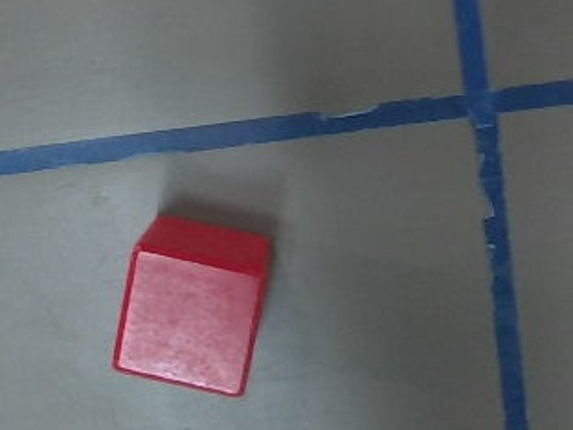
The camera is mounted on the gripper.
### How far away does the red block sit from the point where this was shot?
290 millimetres.

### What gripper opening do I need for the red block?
46 millimetres.

